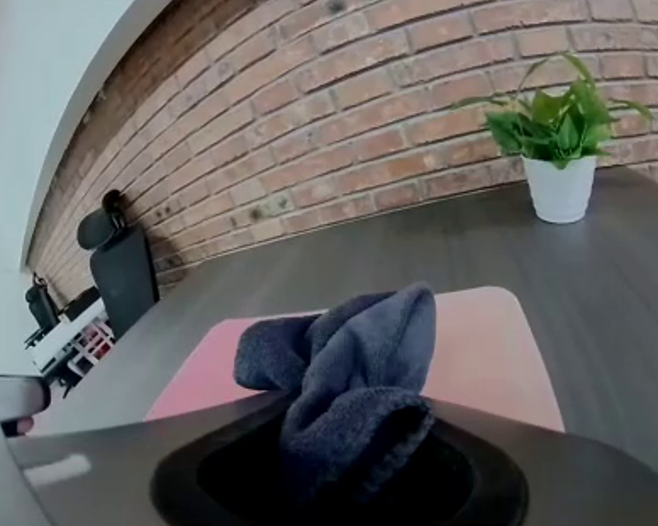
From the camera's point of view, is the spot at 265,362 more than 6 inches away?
No.
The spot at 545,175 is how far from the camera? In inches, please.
10.3 inches.
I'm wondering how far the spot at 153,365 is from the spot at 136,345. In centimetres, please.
15.2 centimetres.
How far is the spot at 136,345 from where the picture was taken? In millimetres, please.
482 millimetres.
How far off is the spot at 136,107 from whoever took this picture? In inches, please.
24.0 inches.
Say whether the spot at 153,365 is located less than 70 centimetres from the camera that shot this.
Yes.
